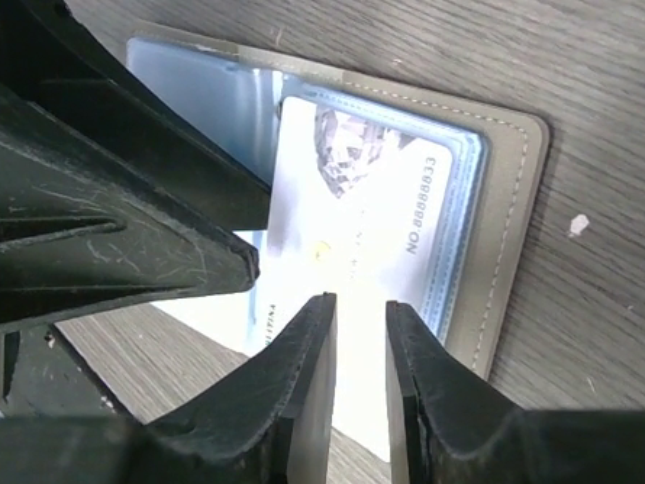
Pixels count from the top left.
**Question:** Is the point at x=335, y=141 nearer the camera than the point at x=632, y=252, or is it the reverse?
**Answer:** In the comparison between the point at x=335, y=141 and the point at x=632, y=252, the closer to the camera is the point at x=632, y=252.

**Question:** Is the point at x=316, y=135 nearer the camera than the point at x=58, y=381, or is it the reverse?
**Answer:** In the comparison between the point at x=316, y=135 and the point at x=58, y=381, the closer to the camera is the point at x=316, y=135.

**Question:** Report the depth value at the point at x=77, y=112. Measure in cm. A rough figure will do.
**Answer:** The photo places the point at x=77, y=112 at a depth of 18 centimetres.

**Question:** What depth would a depth sensor at the camera report for the point at x=109, y=74 in cm? A rough figure will do.
**Answer:** The distance between the lens and the point at x=109, y=74 is 18 centimetres.

**Question:** How far off is the point at x=336, y=186 from whoever took this picture in cm? A rough figure will do.
**Answer:** The distance from the camera to the point at x=336, y=186 comes out to 17 centimetres.

